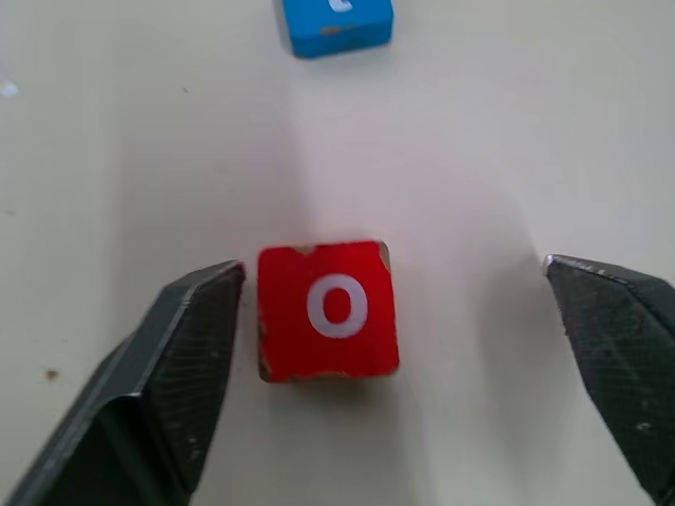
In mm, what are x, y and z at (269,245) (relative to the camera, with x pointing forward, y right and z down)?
(111, -17, -2)

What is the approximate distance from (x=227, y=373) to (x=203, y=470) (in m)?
0.019

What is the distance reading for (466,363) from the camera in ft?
0.333

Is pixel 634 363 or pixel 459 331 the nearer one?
pixel 634 363

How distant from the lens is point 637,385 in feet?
0.225

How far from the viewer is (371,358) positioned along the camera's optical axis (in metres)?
0.089

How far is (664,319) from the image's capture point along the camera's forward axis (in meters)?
0.065

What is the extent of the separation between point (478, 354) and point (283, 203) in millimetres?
64

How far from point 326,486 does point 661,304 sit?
0.244 ft

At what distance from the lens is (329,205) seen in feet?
0.376

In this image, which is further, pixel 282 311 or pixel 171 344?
pixel 282 311

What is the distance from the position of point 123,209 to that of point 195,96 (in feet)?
0.131

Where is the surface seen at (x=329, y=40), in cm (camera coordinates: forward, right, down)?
(12.4, -0.1, -6.4)

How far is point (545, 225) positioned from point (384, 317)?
0.056 metres

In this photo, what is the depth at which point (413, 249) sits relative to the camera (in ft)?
0.360

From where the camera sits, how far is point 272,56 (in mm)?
128

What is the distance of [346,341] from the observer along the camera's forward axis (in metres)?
0.089

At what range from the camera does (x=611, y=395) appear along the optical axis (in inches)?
2.98

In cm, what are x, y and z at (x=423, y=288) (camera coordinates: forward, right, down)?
(10.7, 2.3, 0.9)

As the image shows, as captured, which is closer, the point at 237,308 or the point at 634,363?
the point at 634,363

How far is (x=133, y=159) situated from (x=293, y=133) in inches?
1.84
